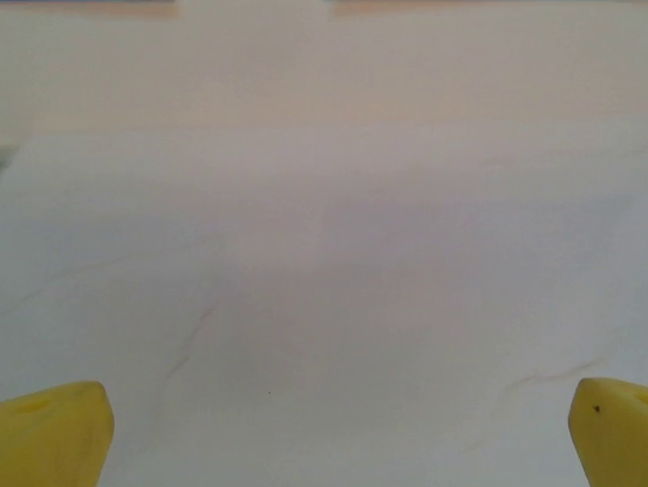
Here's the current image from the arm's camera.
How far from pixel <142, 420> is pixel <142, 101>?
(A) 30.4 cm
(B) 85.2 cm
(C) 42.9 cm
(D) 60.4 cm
(A)
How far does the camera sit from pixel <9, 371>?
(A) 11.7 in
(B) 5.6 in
(A)
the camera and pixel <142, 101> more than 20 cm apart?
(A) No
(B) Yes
(B)
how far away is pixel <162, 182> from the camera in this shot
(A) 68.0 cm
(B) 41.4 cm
(B)
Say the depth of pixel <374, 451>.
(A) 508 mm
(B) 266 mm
(B)
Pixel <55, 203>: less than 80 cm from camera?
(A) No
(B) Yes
(B)
